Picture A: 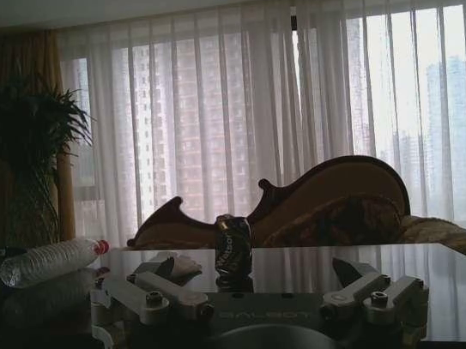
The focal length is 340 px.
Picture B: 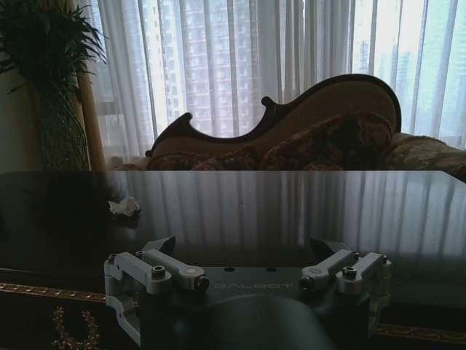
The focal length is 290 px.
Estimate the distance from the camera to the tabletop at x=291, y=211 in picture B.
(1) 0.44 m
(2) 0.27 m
1
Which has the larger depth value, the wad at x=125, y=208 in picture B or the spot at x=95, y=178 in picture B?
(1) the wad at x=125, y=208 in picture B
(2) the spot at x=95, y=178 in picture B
2
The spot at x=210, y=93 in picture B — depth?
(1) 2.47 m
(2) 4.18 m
1
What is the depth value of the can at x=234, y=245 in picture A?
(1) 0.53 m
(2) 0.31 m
1
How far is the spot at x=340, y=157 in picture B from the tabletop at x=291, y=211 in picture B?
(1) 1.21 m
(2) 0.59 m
1
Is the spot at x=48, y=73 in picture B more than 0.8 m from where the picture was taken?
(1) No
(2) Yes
2
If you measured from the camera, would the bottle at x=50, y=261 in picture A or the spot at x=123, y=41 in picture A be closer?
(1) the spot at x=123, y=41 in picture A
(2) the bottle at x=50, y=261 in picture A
2
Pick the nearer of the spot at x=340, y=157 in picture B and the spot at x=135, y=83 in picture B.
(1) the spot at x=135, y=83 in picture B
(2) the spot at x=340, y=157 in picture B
2
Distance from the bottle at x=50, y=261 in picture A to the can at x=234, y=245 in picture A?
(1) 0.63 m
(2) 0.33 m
2
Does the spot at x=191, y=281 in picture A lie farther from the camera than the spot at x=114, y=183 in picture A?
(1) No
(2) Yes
1
